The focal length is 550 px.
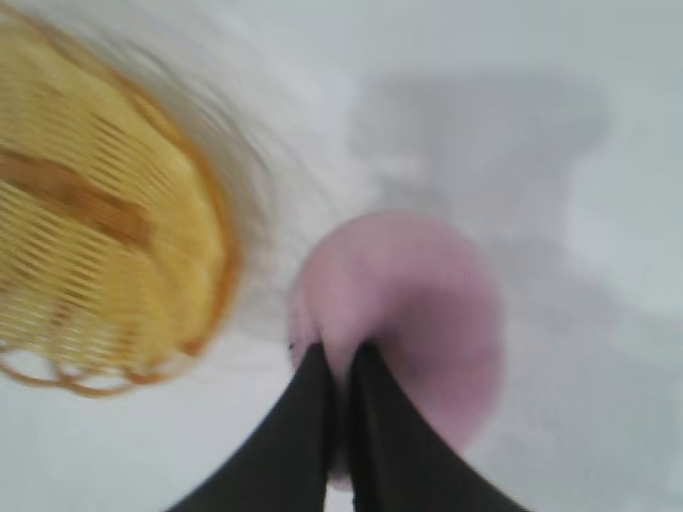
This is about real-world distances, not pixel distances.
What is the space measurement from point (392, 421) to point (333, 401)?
1.3 cm

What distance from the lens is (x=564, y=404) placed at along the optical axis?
168mm

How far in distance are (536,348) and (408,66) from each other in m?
0.099

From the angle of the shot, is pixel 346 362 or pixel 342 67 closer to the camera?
pixel 346 362

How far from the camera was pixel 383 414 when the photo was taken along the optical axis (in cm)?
9.1

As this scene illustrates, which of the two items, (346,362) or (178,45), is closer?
(346,362)

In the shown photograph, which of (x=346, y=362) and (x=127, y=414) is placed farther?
(x=127, y=414)

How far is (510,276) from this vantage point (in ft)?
0.562

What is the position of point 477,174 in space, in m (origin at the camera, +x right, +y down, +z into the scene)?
(0.042, -0.022, 0.175)

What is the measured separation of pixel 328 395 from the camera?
0.098 metres

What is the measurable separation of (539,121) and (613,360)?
0.249ft

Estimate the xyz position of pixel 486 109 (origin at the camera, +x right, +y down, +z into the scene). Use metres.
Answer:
(0.045, -0.043, 0.176)

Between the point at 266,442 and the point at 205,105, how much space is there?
0.146 m

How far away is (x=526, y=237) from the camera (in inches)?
6.71

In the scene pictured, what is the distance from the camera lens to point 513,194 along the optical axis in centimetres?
17.1

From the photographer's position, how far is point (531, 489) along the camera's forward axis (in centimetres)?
17.1

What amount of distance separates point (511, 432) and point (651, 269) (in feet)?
0.212

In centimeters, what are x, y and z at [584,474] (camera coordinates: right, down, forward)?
(7.2, 7.0, 16.7)

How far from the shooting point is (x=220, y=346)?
198 millimetres

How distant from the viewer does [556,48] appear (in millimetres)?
170

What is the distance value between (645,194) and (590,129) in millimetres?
25
